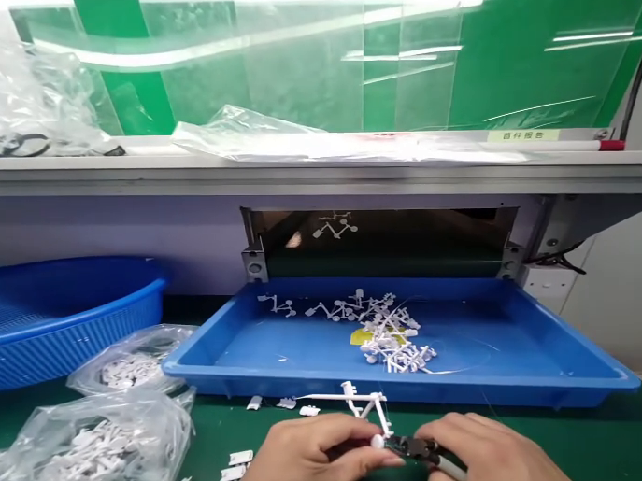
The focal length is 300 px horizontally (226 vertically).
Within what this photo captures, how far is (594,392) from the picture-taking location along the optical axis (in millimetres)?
289

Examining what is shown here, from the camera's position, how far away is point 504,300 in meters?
0.586

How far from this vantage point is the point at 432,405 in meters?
0.331

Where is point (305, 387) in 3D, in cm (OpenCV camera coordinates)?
(-2.3, 26.8, 37.5)

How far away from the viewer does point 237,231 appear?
67.1 centimetres

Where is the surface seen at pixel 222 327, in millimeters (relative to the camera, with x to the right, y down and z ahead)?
(-166, 193, 486)

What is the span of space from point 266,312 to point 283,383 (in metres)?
0.247

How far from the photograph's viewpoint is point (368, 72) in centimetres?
48.6

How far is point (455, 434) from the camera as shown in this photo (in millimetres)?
202

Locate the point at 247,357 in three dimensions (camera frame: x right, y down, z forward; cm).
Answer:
(-12.0, 24.7, 45.5)

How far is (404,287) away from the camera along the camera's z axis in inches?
26.68

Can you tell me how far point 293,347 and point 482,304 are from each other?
1.334 ft

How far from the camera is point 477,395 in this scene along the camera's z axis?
29.7cm

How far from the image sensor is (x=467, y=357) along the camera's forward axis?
16.71 inches

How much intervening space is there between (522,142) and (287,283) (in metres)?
0.590
